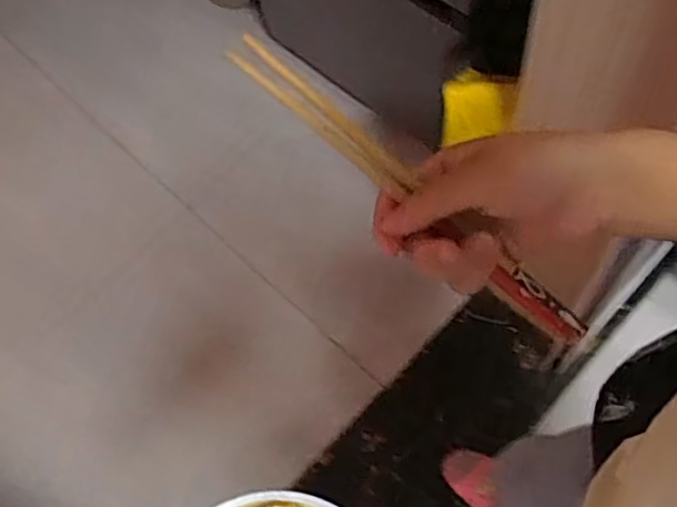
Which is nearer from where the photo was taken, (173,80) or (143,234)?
(143,234)

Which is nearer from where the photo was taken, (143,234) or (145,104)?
(143,234)

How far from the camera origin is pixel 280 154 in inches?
64.19

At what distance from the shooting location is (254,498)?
11.79 inches

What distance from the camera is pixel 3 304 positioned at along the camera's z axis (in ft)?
4.97

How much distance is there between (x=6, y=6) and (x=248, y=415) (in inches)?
51.40

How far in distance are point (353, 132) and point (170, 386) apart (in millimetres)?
1187

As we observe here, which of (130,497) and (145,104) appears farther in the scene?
(145,104)

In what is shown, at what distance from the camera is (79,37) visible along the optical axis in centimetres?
182.1

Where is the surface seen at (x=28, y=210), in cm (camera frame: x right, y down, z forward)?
(-73.3, -10.2, 163.6)

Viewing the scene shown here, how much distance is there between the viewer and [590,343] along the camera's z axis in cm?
133.1

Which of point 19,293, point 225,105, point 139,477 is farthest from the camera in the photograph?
point 225,105

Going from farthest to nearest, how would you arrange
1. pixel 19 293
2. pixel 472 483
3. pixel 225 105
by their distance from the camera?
pixel 225 105 → pixel 19 293 → pixel 472 483

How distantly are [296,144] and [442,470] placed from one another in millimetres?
807

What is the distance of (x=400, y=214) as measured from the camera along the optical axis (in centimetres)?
34.5

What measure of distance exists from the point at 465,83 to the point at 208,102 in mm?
920

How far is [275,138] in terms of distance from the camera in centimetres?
165.2

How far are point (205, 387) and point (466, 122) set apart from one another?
78.9 cm

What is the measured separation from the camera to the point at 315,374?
55.82 inches

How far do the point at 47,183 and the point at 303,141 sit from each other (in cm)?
62.4

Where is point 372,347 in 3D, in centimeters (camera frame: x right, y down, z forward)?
(6.9, 19.3, 140.9)

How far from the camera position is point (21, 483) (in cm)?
138.0

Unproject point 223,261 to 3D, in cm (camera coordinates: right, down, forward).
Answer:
(-25.3, 1.7, 152.2)
